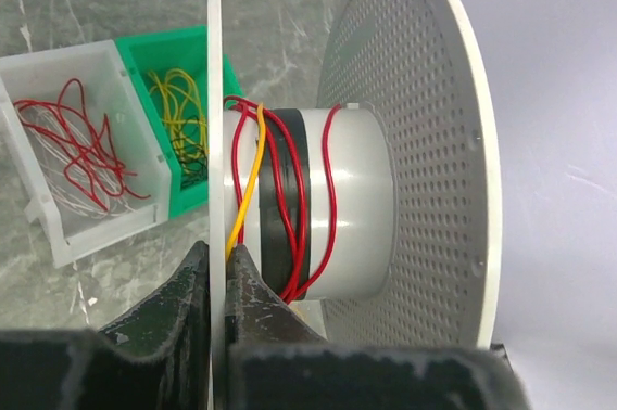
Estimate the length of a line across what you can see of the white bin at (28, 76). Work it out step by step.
Real span ≈ 18.3 cm
Edges: (37, 53), (118, 240)
Span in pixels = √((118 − 37)² + (240 − 53)²) = 204 px
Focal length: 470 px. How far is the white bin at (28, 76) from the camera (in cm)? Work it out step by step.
Distance from the camera = focal length × real span / span in pixels = 470 × 18.3 / 204 = 42.2 cm
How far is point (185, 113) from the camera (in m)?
0.56
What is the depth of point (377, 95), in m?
0.18
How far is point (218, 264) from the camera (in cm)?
10.7
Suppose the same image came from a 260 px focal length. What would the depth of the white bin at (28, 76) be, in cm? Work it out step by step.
Distance from the camera = focal length × real span / span in pixels = 260 × 18.3 / 204 = 23.3 cm
